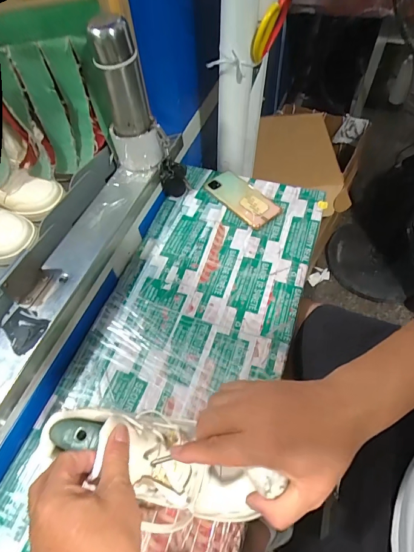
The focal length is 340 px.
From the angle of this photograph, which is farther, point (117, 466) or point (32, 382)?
point (32, 382)

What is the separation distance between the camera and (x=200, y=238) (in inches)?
26.04

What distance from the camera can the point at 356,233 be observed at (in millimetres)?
1392

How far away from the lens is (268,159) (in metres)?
1.388

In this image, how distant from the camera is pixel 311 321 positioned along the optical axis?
0.588 meters

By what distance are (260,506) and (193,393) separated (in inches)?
8.96

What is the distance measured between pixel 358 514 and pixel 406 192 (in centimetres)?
114.5

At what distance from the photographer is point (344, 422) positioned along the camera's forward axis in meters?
0.291

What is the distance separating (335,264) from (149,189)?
3.281ft

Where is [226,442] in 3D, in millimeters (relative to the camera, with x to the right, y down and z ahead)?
(17, 143, 293)

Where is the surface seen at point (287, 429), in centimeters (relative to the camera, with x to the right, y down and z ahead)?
(6.7, 12.9, 28.7)

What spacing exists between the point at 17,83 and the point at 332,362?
0.698 meters

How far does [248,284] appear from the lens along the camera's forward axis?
23.49 inches

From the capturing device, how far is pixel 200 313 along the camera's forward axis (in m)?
0.575

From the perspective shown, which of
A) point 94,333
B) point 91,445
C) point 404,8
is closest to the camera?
point 91,445

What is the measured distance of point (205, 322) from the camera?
1.849ft

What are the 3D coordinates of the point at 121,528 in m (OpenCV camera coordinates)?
(-0.068, 0.201, 0.271)

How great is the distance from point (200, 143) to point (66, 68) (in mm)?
341

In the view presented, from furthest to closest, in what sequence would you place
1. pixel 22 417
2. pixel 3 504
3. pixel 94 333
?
pixel 94 333 → pixel 22 417 → pixel 3 504

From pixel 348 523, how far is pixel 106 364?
38.0 centimetres

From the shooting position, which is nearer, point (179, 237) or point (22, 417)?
point (22, 417)

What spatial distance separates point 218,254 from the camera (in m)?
0.638

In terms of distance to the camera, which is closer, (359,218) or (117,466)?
(117,466)
